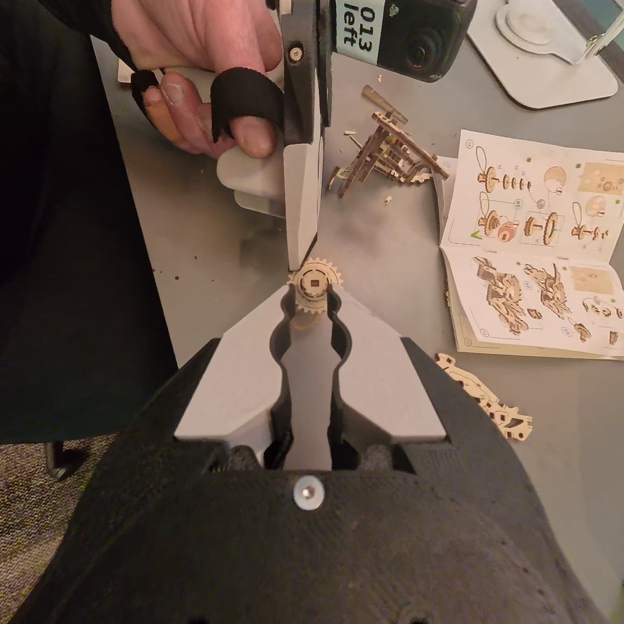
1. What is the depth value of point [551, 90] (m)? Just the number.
0.30
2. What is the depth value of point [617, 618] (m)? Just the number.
0.16
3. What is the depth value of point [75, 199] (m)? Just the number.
0.20
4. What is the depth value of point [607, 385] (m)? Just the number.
0.20
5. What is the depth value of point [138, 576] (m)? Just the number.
0.04
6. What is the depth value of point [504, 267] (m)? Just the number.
0.21
